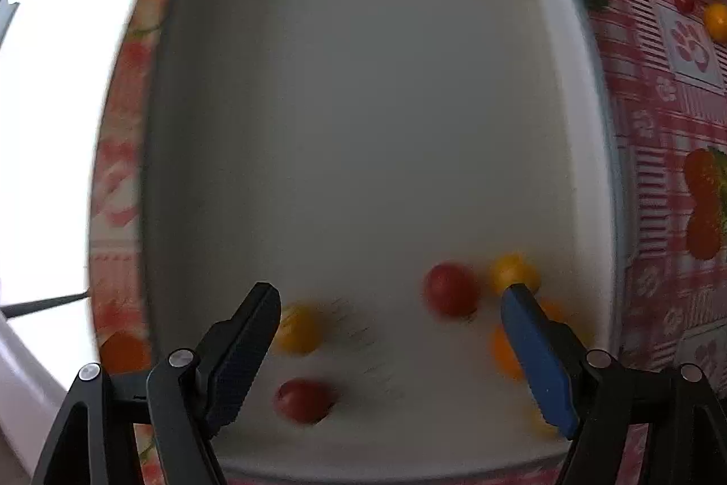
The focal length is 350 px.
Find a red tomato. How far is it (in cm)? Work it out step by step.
Position in the image: (450, 286)
Endpoints: (451, 262), (451, 317)
Apparent size = 317 - 262 = 55 px
Real size ≈ 2.5 cm
Depth = focal length × real size / apparent size = 350 × 2.5 / 55 = 15.9 cm
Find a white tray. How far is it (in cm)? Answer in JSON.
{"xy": [369, 107], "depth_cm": 17.3}
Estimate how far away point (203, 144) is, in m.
0.17
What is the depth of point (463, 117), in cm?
17.4
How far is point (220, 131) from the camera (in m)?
0.17
